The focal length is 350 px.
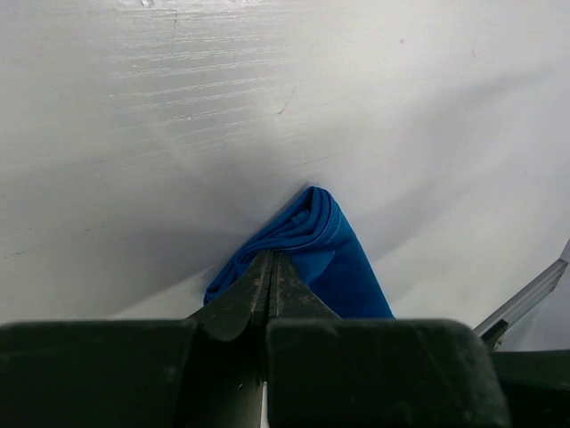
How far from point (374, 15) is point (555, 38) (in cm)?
17.8

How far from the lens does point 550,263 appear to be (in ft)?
1.857

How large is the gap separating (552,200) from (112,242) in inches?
18.45

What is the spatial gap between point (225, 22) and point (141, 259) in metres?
0.086

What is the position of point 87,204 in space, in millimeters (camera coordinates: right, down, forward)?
(-63, -5, 108)

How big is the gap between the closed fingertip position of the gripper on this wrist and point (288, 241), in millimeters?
10

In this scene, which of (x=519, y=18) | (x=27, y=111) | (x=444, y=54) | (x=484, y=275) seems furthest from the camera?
(x=484, y=275)

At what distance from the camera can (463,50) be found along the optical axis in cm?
18.2

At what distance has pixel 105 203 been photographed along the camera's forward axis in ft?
0.366

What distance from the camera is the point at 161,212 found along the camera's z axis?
12.4cm

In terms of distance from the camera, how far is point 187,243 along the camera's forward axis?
0.448 feet

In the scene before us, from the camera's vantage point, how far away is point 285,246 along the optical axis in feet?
0.505

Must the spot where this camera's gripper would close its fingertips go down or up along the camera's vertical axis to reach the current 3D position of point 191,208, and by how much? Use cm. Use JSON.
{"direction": "up", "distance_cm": 2.0}

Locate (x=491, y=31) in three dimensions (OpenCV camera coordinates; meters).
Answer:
(0.111, -0.102, 0.188)

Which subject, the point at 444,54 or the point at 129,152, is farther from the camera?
the point at 444,54

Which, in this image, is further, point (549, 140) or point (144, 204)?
point (549, 140)

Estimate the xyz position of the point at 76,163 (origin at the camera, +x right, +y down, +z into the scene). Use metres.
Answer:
(-0.062, -0.016, 0.101)

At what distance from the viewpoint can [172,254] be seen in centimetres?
13.5

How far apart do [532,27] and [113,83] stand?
241mm

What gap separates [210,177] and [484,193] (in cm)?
24.2

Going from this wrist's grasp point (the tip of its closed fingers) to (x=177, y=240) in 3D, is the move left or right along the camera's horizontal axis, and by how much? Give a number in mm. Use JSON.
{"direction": "left", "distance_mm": 36}

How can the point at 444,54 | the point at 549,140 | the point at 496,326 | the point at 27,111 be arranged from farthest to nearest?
the point at 496,326
the point at 549,140
the point at 444,54
the point at 27,111

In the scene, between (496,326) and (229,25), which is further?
(496,326)

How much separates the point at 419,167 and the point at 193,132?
0.142m

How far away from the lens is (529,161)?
0.307 metres

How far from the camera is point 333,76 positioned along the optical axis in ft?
0.462

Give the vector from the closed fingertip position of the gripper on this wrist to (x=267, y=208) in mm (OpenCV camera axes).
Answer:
(-3, -21, 3)
